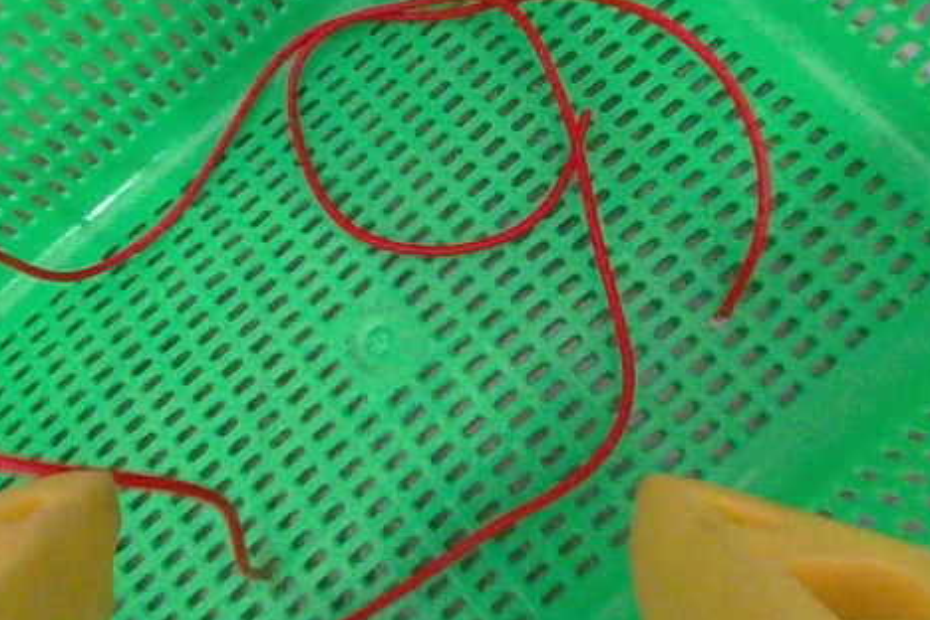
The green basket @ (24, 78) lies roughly 17.7 centimeters from the fingertips.
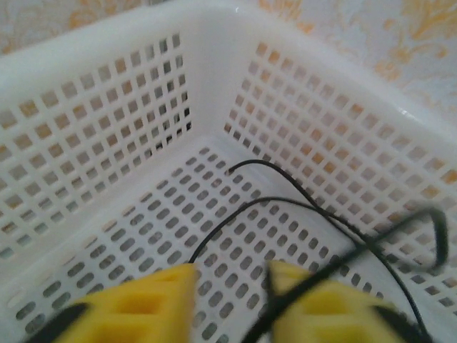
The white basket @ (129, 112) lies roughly 13.0 centimeters from the fingertips.
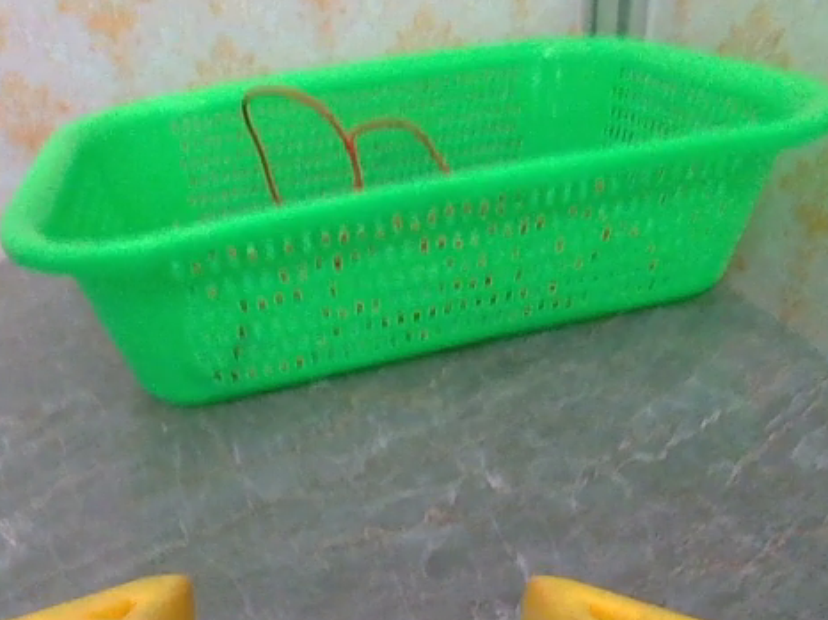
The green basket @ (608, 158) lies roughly 22.9 centimeters from the fingertips.
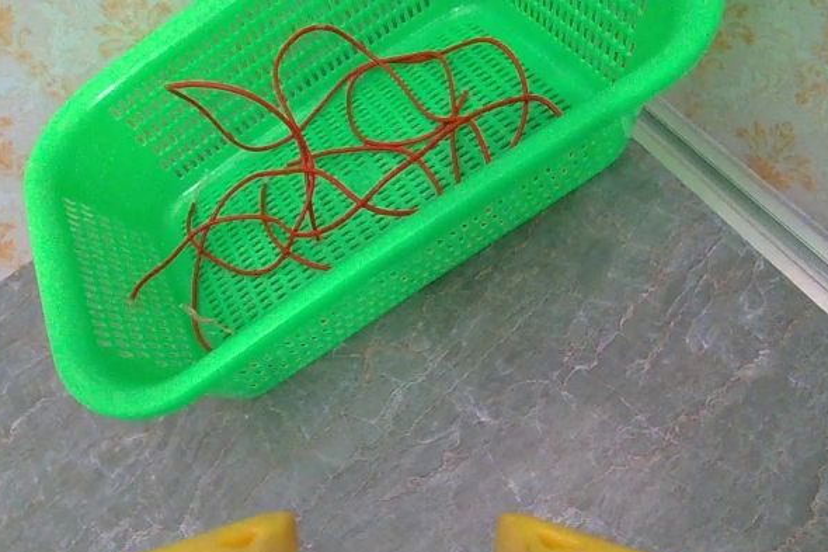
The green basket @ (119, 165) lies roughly 39.8 centimeters from the fingertips.
